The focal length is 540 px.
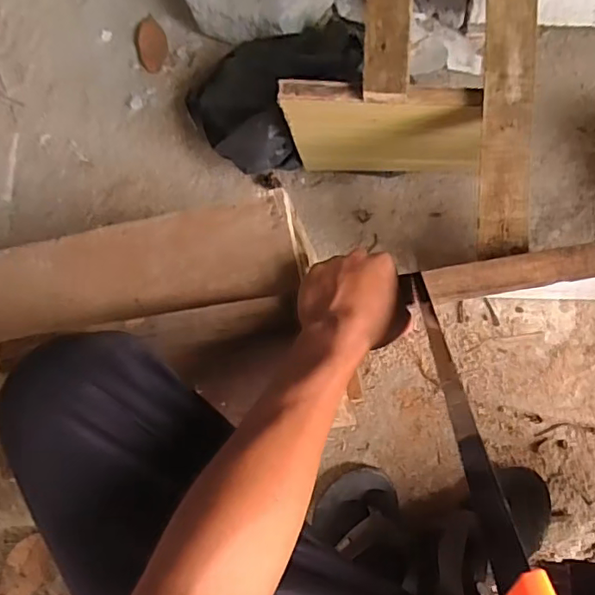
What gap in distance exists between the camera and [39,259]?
0.595 metres

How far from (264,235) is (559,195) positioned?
1.391 ft

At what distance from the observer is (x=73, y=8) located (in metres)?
0.943

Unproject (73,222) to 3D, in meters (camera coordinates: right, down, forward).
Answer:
(-0.302, -0.091, 0.857)

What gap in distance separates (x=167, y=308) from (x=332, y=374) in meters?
0.220

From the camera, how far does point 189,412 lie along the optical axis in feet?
1.264

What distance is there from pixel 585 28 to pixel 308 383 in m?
0.680

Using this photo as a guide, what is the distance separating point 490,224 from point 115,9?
2.188 ft

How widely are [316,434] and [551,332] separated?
0.438 metres

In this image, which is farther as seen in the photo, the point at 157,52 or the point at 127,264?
the point at 157,52

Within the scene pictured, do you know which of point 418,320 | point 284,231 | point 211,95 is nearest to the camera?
point 284,231

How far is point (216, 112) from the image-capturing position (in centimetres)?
79.6

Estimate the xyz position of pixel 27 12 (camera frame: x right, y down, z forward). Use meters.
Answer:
(-0.376, -0.392, 0.960)

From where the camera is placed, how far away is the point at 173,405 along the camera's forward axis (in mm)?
385

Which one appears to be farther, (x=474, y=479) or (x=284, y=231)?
(x=474, y=479)

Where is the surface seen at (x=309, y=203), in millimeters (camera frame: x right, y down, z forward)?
(24, -118, 791)

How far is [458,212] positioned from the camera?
733 millimetres

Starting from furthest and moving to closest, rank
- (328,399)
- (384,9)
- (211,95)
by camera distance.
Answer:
(211,95)
(384,9)
(328,399)

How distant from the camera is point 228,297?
0.550m

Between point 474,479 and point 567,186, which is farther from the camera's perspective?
point 567,186

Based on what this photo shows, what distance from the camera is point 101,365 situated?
388 mm

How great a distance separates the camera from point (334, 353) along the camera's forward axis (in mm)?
414

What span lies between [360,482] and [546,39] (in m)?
0.646
